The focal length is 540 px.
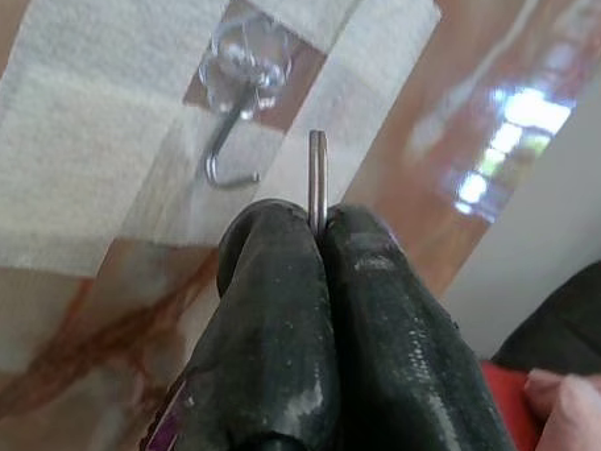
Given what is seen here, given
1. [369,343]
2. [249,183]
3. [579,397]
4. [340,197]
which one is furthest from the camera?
[579,397]

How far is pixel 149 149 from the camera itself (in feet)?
0.337

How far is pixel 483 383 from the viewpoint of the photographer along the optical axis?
0.061 m

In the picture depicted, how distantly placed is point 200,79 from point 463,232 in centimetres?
17.5

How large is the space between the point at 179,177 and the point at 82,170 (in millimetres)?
23

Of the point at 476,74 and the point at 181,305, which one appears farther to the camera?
the point at 476,74

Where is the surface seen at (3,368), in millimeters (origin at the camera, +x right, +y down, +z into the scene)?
(-66, 32, 111)

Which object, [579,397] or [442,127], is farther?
[579,397]

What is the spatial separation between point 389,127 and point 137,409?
4.45 inches

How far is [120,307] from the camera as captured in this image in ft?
0.409

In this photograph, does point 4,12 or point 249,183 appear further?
point 249,183

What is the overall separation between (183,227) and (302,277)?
60mm

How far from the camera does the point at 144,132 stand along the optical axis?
100 millimetres

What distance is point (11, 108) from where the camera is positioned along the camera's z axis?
0.080m

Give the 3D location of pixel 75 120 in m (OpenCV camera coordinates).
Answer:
(-0.040, -0.019, 0.089)

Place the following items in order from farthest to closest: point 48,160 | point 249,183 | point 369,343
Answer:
1. point 249,183
2. point 48,160
3. point 369,343

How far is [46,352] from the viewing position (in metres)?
0.117

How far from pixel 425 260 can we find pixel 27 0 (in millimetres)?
197

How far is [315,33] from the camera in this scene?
11.4 centimetres

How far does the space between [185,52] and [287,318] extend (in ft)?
0.192

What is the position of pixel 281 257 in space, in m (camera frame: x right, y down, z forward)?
(-0.003, 0.005, 0.078)

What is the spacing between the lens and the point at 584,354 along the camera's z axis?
0.923 meters

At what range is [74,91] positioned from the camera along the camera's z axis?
0.085 m
